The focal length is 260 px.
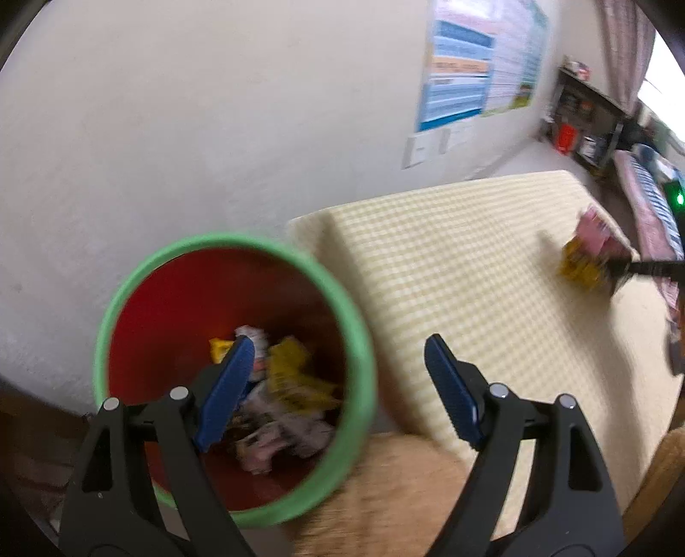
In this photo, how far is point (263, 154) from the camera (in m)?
0.340

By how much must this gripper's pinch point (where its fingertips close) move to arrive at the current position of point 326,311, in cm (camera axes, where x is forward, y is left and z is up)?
(8.2, 1.1, 0.1)

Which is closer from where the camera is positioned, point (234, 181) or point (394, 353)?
point (394, 353)

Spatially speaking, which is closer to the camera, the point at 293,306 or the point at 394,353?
the point at 394,353

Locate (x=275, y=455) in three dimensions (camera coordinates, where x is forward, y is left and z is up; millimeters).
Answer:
(280, 85, -245)

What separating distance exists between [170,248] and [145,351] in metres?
0.119

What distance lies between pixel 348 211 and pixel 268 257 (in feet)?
0.353

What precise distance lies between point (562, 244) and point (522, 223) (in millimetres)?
72

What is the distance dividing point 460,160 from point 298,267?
84.2 centimetres

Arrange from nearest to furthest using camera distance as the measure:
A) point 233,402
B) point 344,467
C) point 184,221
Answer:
point 233,402, point 344,467, point 184,221

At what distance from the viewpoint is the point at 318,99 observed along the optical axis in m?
0.331

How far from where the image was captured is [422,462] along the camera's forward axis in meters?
0.133

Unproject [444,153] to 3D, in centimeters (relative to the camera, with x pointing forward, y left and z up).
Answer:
(69.6, -31.5, 35.3)

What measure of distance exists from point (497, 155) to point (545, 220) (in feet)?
3.479

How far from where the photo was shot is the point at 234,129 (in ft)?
0.932

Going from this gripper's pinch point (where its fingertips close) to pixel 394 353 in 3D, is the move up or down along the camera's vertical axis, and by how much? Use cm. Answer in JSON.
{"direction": "down", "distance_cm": 3.0}

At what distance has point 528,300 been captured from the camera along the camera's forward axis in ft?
0.724

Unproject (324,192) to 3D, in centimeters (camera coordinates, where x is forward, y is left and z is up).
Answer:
(48.3, 2.9, 14.7)

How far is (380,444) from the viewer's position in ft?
0.504

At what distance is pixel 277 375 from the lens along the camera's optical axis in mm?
304

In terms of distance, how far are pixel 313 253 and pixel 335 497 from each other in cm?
25.4

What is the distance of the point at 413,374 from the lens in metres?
0.184

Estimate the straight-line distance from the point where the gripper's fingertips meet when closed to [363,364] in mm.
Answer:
44

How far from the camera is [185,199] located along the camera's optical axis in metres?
0.299

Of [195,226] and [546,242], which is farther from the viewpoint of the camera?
[195,226]

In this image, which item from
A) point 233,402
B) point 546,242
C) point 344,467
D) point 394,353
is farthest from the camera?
point 546,242

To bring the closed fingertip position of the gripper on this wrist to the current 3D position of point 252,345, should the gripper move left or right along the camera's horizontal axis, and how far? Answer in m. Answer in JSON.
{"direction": "left", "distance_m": 0.039}
